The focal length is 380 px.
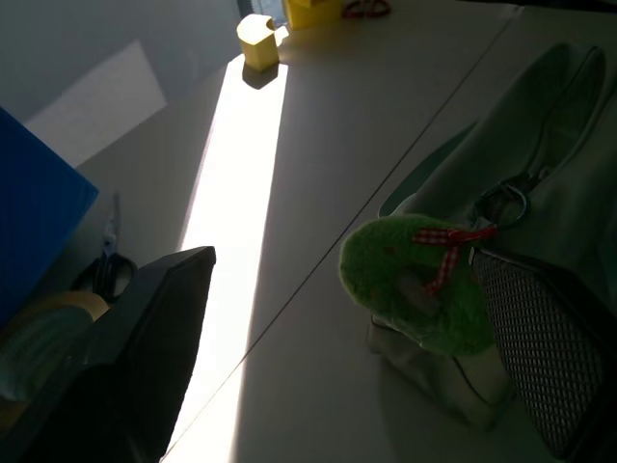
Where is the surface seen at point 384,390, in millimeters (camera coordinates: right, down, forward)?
(52, 110, 266)

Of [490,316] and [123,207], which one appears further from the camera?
[123,207]

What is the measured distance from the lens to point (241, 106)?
1.850 feet

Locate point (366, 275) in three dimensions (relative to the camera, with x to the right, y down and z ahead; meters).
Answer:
(0.026, 0.020, 0.178)

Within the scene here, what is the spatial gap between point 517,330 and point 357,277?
101 millimetres

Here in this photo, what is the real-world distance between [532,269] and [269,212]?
342 mm

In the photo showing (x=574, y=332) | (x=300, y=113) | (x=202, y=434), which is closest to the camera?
(x=574, y=332)

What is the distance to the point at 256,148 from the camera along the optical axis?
48.7cm

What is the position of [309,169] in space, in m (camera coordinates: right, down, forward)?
(0.000, -0.074, 0.443)

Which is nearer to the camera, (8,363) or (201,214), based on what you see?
(8,363)

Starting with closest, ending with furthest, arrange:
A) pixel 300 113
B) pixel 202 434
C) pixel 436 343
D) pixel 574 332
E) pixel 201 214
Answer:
1. pixel 574 332
2. pixel 436 343
3. pixel 202 434
4. pixel 201 214
5. pixel 300 113

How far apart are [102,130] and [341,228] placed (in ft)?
2.17

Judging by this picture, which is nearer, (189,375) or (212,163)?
(189,375)

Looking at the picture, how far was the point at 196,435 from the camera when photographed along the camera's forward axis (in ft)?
0.88

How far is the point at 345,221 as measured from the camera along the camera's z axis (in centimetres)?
38.2

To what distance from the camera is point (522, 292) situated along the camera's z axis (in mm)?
80

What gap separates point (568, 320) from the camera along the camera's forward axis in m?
0.07

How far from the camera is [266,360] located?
0.30 m

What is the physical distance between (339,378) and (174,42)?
85.6 cm

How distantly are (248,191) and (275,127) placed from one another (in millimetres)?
125

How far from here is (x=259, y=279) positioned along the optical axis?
0.35m

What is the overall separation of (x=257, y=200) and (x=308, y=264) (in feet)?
0.36

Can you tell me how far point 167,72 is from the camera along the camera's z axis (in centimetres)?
86.7
